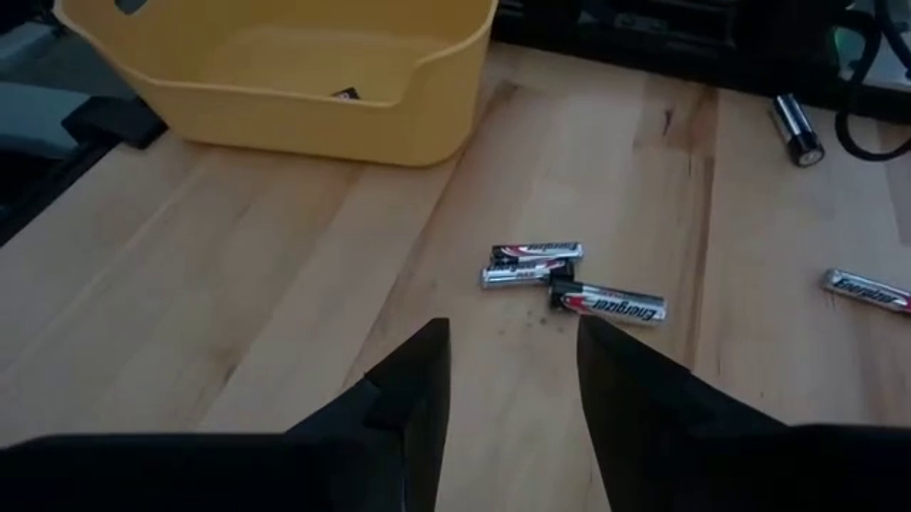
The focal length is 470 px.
### If the arm on the image's left takes whichever of the two is further left, which does it take, the black-and-silver battery at (x=789, y=115) or the silvery battery at (x=523, y=253)?
the silvery battery

### From the wrist camera's view, if the gripper slides left, is it moving toward or away from the black-and-silver battery at (x=789, y=115)?
away from

